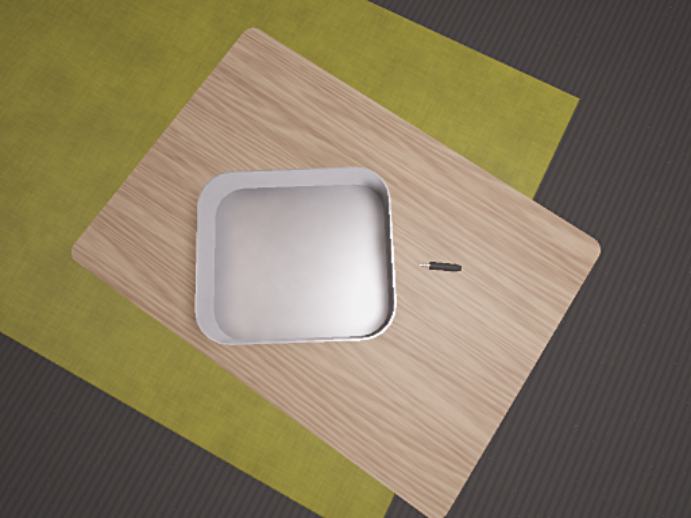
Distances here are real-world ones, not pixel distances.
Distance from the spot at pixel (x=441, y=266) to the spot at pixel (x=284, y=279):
198 mm
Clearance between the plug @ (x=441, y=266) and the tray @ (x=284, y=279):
38 mm
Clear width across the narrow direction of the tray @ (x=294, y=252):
194 mm
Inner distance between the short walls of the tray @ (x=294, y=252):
218 mm
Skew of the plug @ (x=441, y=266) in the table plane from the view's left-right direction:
5°
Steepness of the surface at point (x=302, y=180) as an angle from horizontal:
89°
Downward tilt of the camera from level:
81°
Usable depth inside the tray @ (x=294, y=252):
55 mm
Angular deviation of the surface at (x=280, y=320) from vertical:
90°
